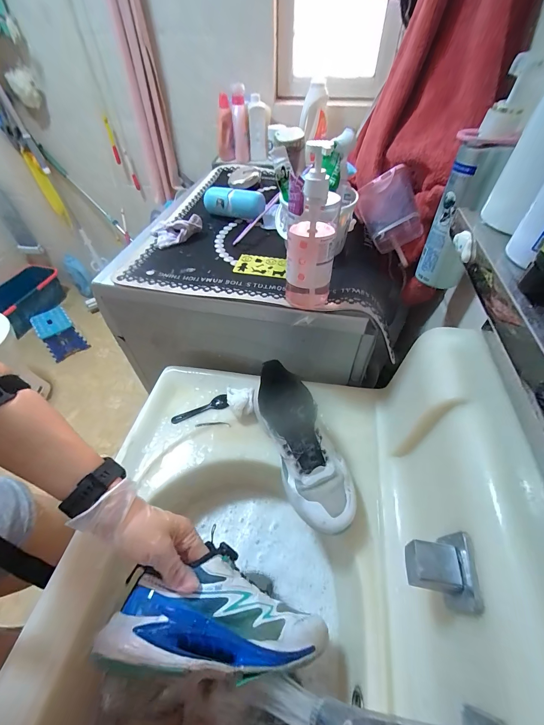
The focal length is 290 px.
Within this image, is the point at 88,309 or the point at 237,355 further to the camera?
the point at 88,309

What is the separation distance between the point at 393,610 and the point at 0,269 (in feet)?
8.139

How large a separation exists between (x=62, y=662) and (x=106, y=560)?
0.312ft

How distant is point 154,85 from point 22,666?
1.869m

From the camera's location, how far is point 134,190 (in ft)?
5.671

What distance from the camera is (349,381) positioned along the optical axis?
1.811ft

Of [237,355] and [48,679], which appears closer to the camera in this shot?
[48,679]

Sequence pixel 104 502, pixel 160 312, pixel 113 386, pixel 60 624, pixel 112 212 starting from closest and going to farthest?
pixel 104 502 → pixel 60 624 → pixel 160 312 → pixel 113 386 → pixel 112 212

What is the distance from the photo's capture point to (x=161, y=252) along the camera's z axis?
583 millimetres

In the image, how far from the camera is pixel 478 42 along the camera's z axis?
15.99 inches

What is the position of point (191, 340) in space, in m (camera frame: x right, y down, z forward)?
(-0.156, -0.043, 0.573)

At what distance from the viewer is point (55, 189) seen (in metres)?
1.720

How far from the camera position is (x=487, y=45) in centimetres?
40.0

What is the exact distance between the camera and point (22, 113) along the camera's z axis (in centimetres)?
152.5

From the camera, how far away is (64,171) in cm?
170.4

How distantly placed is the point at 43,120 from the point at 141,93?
2.058 ft

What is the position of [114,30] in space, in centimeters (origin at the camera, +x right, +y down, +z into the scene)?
(-63.8, -134.4, 119.3)

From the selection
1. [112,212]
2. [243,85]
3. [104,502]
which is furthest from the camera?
[112,212]

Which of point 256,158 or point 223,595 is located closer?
point 223,595

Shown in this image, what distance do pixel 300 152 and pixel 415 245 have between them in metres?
0.406

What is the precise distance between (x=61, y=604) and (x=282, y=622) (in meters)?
0.267

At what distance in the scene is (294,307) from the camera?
0.465 metres

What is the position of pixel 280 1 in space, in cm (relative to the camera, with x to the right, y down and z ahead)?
(3.2, -131.4, 107.2)
